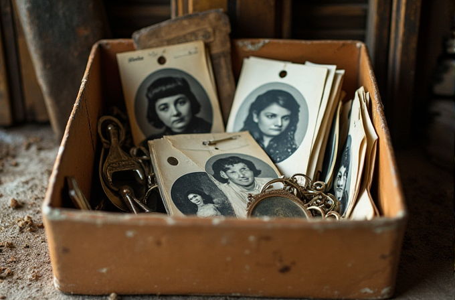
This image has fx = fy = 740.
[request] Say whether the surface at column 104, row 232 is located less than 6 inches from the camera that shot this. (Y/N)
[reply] N.
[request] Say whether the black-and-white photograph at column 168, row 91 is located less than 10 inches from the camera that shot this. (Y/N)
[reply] N.
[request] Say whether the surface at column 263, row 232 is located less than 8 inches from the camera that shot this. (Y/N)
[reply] N.
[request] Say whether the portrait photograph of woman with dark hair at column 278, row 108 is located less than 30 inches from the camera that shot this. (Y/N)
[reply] Y.
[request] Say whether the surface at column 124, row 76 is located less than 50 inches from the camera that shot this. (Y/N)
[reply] Y.
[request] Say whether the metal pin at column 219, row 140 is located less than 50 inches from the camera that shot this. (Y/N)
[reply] Y.
